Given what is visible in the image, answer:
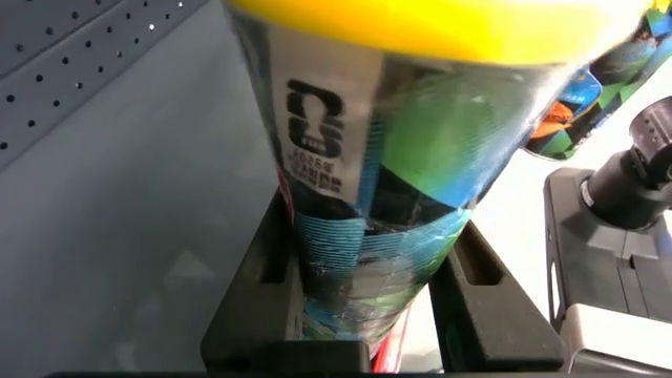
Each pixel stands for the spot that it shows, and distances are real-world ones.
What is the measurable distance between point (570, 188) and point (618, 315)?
0.587 feet

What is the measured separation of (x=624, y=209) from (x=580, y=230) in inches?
2.07

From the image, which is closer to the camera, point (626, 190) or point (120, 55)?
point (120, 55)

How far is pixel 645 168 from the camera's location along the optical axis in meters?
0.390

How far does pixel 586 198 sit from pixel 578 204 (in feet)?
0.040

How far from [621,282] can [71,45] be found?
0.607 m

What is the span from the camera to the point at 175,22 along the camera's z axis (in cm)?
37.3

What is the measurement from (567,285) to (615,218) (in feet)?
0.377

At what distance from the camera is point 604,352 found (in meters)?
0.351

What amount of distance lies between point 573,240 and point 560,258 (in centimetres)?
3.4

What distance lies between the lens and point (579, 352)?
0.357m

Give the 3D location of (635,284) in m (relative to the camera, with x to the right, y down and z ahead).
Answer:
(0.352, 0.101, 0.400)

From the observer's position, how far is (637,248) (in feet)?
1.388

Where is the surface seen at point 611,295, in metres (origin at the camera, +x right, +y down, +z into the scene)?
(0.318, 0.113, 0.392)

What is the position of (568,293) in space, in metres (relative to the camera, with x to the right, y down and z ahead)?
(0.272, 0.112, 0.397)

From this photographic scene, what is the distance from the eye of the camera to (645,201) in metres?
0.401

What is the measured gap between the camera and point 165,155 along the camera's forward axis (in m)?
0.278

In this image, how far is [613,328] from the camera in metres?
0.366

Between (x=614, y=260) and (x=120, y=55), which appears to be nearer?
(x=120, y=55)

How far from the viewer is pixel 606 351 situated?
0.352 metres
